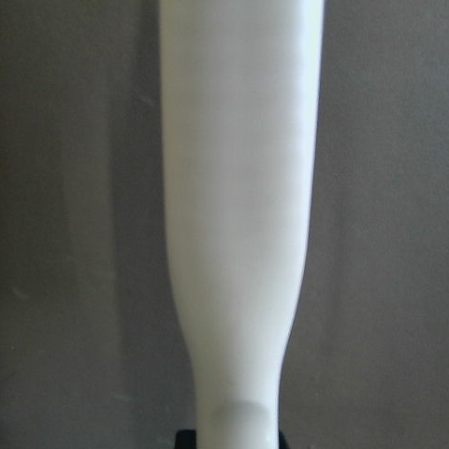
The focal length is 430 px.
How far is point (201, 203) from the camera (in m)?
0.107
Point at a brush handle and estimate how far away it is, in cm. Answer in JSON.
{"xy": [240, 58], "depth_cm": 10.4}
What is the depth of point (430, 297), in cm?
20.4
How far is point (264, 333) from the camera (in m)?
0.108
